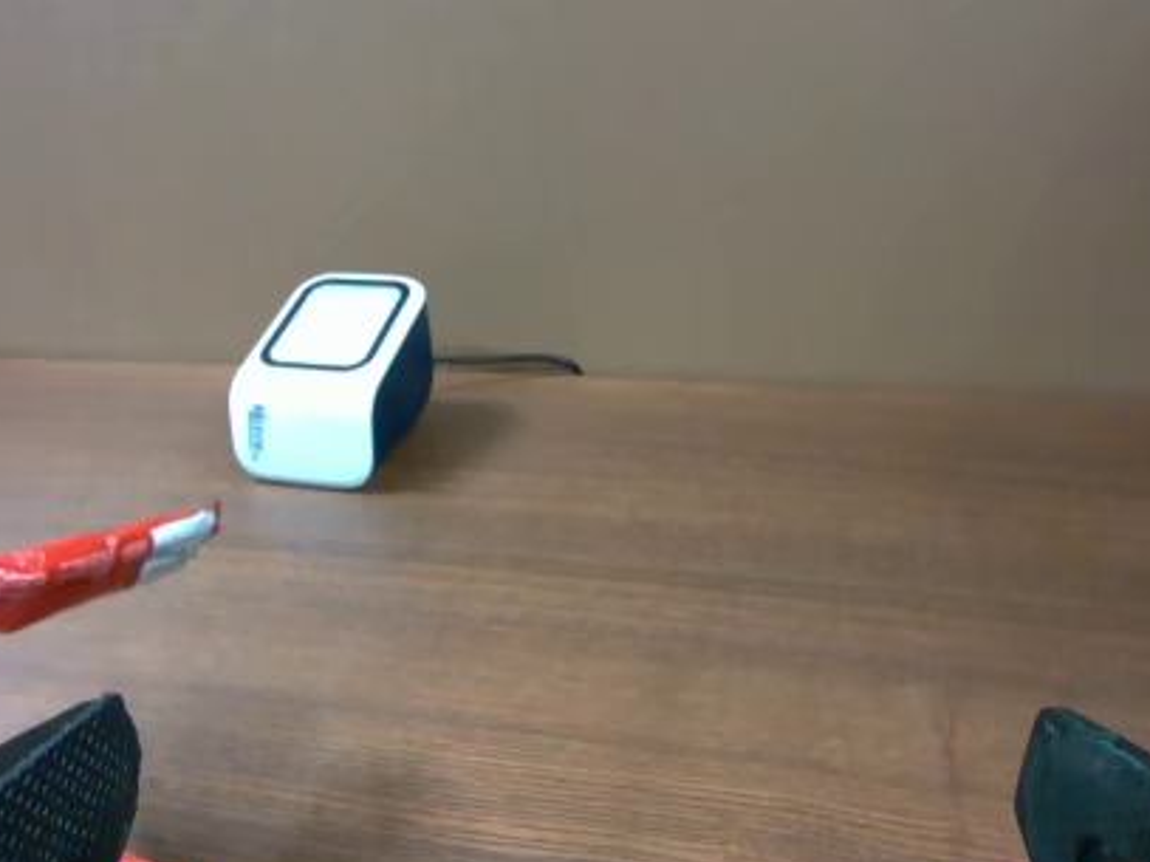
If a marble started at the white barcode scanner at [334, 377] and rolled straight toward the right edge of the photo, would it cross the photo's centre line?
yes
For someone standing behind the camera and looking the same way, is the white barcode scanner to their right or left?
left
